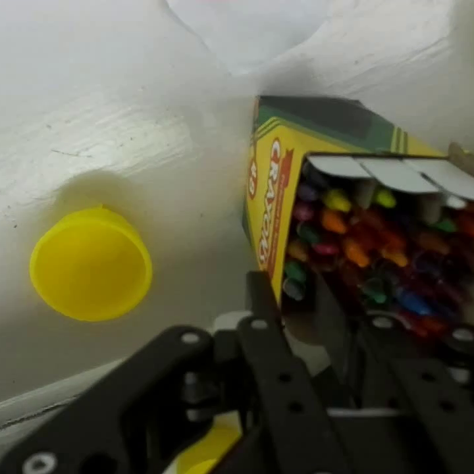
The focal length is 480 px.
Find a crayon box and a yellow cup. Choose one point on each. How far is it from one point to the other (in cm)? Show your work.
Crayon box: at (377, 209), depth ≈ 16.8 cm
Yellow cup: at (90, 257), depth ≈ 26.9 cm
Offset in the image plane ≈ 12.6 cm
Depth offset = 26.9 − 16.8 = 10.1 cm
Straight-line distance = √(offset in the image plane² + depth offset²) = √(12.6² + 10.1²) = 16.1 cm
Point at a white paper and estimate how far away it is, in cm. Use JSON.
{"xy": [248, 30], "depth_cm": 21.7}
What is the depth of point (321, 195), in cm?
17.5
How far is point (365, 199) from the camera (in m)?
0.163
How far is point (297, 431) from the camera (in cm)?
8.1
